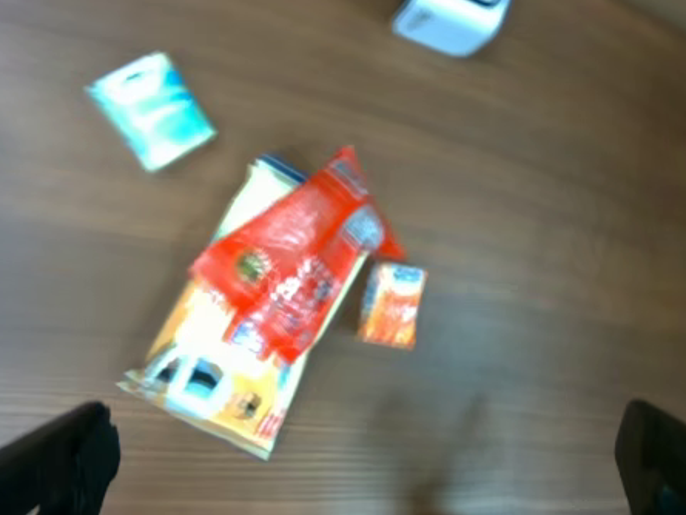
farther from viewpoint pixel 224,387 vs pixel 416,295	pixel 416,295
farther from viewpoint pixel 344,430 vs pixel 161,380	pixel 344,430
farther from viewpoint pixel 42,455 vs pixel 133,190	pixel 133,190
